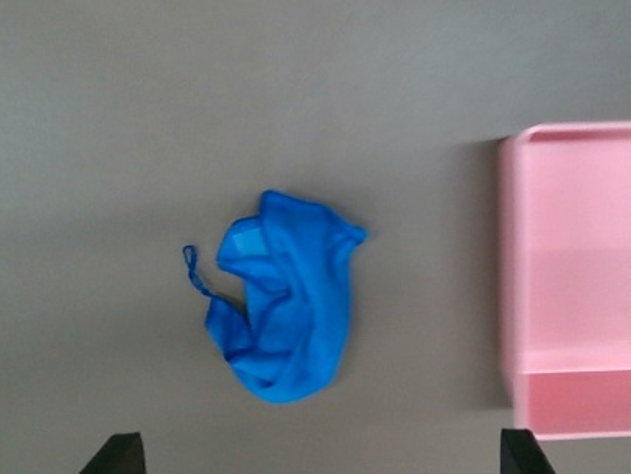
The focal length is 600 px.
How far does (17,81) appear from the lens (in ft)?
1.763

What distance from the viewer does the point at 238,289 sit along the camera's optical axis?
0.557m

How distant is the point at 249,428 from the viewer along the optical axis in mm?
581

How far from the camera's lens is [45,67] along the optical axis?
1.748 feet

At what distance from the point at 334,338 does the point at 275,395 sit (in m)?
0.074

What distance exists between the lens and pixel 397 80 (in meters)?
0.507

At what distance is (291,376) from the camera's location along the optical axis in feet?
1.751

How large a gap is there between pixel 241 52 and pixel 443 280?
0.873ft

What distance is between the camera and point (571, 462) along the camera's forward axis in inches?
21.87

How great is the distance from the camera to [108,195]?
55.0 cm

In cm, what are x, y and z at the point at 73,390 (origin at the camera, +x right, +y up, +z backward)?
(-22.7, -14.5, -58.8)

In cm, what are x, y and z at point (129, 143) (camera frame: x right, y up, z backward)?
(-16.2, 8.2, -53.9)

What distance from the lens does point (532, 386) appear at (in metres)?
0.523

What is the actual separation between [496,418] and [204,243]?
1.035 feet

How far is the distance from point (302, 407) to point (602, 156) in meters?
0.354

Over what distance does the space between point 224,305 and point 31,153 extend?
0.217m

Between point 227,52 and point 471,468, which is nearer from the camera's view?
point 227,52

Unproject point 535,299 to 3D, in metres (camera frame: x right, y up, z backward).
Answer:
(0.197, -0.056, -0.525)

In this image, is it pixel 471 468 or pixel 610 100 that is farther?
pixel 471 468

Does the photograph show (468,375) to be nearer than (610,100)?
No

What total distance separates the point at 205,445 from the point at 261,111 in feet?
1.051
